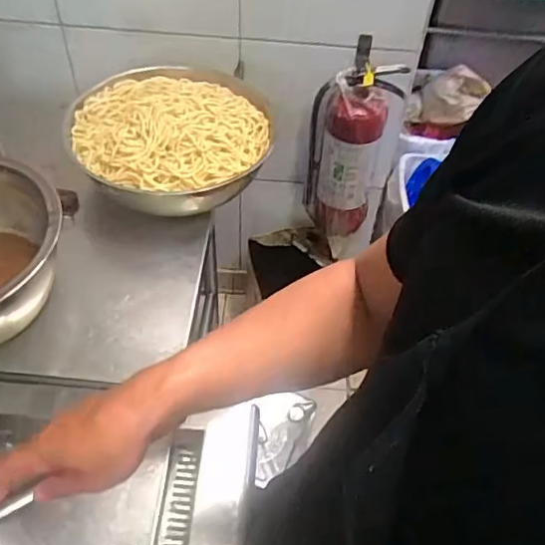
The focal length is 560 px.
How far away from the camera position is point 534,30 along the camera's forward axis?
179.9 cm

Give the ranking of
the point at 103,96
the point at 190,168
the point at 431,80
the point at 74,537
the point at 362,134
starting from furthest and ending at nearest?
the point at 431,80 > the point at 362,134 > the point at 103,96 > the point at 190,168 > the point at 74,537

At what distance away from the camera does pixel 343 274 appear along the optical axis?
0.493m

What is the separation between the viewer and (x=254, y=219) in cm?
159.6

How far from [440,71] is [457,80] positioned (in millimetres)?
96

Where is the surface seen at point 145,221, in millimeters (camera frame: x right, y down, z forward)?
(-222, -89, 990)

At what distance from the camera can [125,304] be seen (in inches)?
34.03

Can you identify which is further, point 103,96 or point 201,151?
point 103,96

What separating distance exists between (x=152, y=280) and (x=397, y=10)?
739mm

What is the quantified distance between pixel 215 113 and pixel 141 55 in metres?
0.407

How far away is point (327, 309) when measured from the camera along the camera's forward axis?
0.481m

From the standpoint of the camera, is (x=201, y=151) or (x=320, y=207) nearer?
(x=201, y=151)

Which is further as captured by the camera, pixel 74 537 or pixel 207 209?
pixel 207 209

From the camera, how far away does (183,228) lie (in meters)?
0.982

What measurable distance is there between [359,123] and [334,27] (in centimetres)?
19.7

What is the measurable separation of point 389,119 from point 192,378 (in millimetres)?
948

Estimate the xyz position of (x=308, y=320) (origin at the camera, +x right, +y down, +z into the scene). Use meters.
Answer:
(0.030, 0.041, 0.478)

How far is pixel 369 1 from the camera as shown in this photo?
112.6 cm

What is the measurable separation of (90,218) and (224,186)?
0.824ft

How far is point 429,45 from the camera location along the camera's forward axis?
1.662m

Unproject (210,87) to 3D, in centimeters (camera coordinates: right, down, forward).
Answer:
(-11.7, -35.0, 107.1)

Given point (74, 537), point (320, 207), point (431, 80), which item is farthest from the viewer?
point (431, 80)

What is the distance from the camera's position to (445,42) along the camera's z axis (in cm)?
168.3
